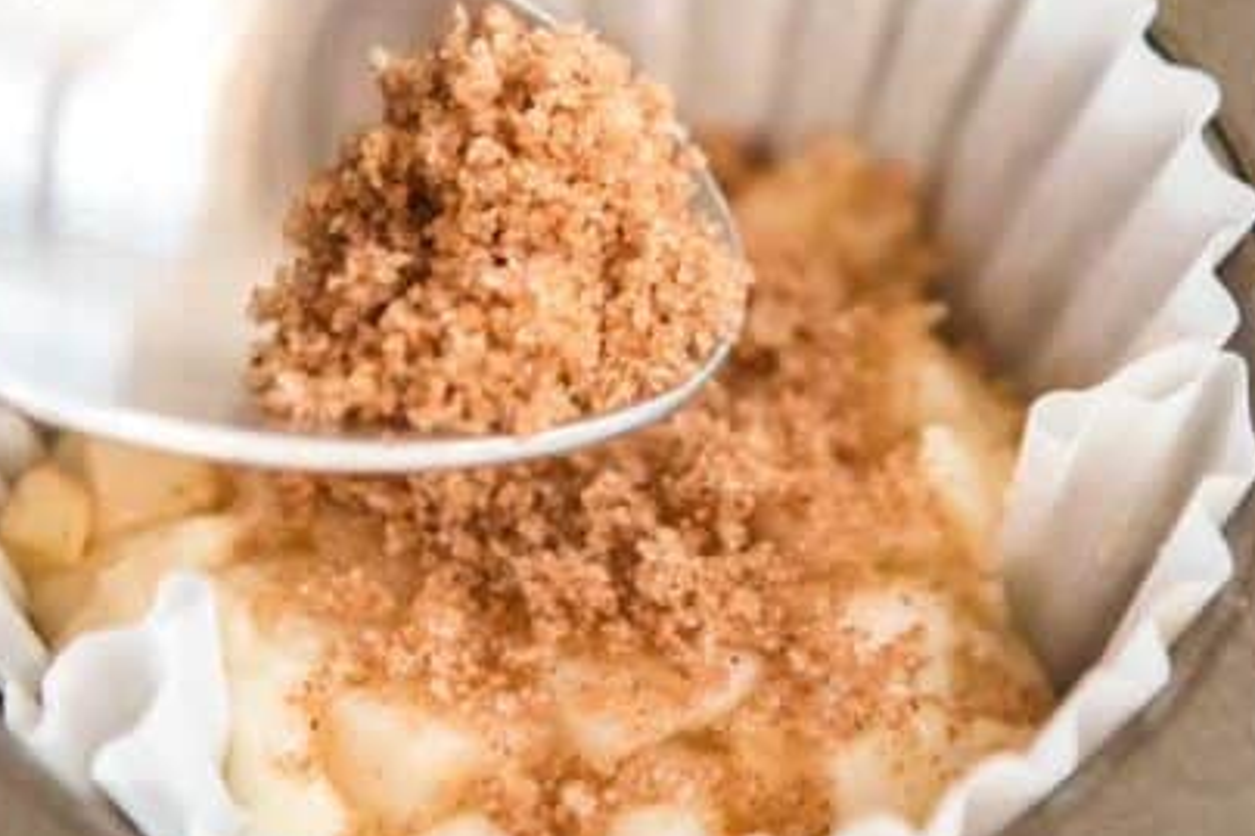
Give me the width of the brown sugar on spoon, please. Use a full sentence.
The span of the brown sugar on spoon from edge to edge is 2.4 centimeters.
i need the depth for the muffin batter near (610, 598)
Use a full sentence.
Measured from the camera, the muffin batter near (610, 598) is 25.9 centimeters away.
